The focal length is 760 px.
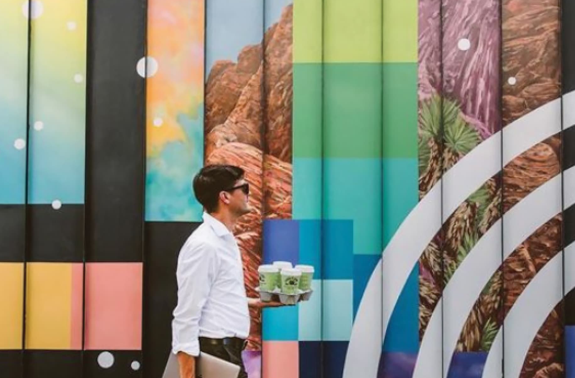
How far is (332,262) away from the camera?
666cm

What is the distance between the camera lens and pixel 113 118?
277 inches

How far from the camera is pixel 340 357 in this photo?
661 centimetres

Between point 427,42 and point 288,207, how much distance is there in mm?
1918

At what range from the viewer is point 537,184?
21.4 ft

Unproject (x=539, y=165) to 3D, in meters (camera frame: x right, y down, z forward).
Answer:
(2.23, -0.21, 6.54)

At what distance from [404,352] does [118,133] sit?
3212mm

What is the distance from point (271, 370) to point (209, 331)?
2730 mm

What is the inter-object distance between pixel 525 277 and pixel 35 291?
14.3ft

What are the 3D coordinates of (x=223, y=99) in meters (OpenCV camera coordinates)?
(-0.56, -0.79, 6.90)

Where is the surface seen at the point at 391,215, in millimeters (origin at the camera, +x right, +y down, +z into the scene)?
(921, 237, 6618)

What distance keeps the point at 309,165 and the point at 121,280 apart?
1.96 metres

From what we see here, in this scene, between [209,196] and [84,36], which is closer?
[209,196]

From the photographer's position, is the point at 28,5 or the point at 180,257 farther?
the point at 28,5

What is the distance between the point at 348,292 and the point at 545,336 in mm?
1775

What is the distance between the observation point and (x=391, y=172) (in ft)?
21.9

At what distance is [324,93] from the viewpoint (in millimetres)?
6827

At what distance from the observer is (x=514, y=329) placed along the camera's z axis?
21.2 feet

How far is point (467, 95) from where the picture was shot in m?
6.66

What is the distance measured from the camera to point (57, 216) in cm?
702

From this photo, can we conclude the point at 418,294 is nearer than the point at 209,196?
No
